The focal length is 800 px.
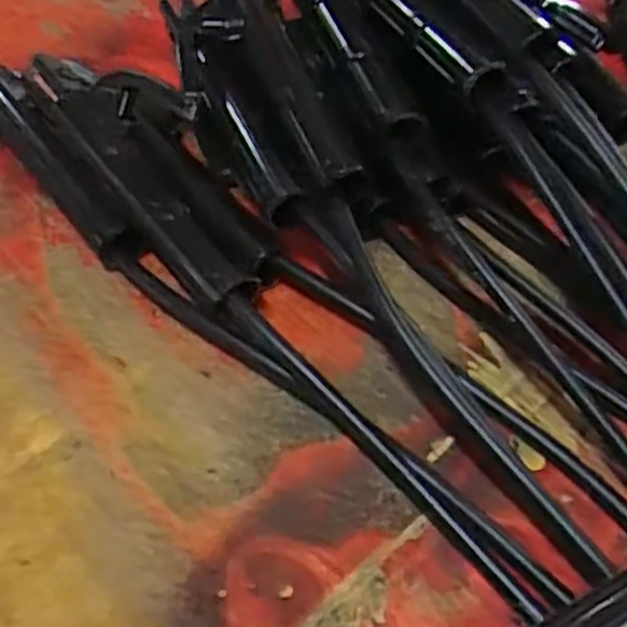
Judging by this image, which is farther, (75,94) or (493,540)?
(75,94)

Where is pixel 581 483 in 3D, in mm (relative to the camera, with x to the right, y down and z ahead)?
(123, 78, 365)

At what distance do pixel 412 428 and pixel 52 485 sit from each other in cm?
16.3

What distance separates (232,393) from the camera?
0.390 m

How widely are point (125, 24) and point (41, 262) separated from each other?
211mm

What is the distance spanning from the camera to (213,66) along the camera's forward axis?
446 millimetres

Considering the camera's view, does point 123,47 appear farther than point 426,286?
Yes

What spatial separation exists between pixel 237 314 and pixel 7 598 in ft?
0.489

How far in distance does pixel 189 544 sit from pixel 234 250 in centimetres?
14.0

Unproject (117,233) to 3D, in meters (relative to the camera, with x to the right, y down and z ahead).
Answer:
(-0.101, -0.042, 0.421)

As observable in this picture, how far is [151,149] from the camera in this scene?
423 mm

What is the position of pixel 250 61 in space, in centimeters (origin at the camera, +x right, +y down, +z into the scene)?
(-3.4, -13.6, 43.0)

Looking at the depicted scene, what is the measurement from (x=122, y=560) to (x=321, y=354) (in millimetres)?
129

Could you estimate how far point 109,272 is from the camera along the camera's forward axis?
42.8 centimetres

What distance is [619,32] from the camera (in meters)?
0.548

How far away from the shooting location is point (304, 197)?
38.5 cm

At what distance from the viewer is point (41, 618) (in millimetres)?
334

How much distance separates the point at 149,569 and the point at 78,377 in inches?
4.04

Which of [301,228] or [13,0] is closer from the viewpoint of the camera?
[301,228]

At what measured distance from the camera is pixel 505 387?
1.287 ft

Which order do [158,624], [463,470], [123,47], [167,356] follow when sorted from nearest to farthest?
[158,624], [463,470], [167,356], [123,47]

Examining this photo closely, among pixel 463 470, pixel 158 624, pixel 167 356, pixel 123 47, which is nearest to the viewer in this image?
pixel 158 624

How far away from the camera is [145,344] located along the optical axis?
40.7cm
